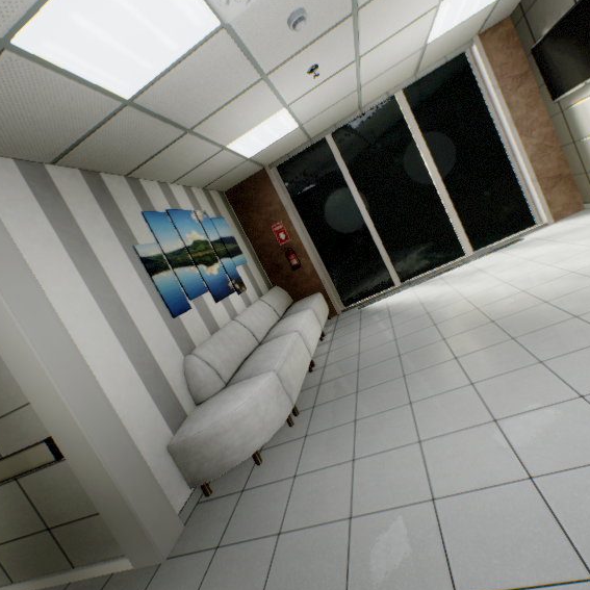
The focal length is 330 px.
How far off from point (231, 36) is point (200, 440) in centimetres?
330

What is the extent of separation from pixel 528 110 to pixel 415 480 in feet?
20.3

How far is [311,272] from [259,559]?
17.2 feet

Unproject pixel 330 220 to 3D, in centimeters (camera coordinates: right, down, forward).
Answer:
(70, -150, 669)

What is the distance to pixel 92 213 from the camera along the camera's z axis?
10.6 ft

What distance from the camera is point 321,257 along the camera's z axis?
690 centimetres

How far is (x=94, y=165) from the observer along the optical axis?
3378 millimetres

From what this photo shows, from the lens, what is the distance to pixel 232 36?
2.63 metres

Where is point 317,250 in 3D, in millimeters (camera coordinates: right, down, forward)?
(459, -922, 6882)

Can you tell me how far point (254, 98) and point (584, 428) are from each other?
4.02 meters

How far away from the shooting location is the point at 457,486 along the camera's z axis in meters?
1.89

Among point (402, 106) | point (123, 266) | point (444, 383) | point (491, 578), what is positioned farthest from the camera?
point (402, 106)

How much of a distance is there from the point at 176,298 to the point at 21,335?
1.74 m

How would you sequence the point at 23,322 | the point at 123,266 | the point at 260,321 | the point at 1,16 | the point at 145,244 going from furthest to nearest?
the point at 260,321, the point at 145,244, the point at 123,266, the point at 23,322, the point at 1,16

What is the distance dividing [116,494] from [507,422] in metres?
2.70

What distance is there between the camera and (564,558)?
1362 millimetres

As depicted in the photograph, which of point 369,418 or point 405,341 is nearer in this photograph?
point 369,418

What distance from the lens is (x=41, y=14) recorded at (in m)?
1.72

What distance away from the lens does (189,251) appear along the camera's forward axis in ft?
15.0

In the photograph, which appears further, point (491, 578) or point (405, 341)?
point (405, 341)

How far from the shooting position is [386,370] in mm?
3575

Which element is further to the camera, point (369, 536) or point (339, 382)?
point (339, 382)

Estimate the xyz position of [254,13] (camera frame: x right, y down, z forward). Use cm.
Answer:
(-31, -212, 249)
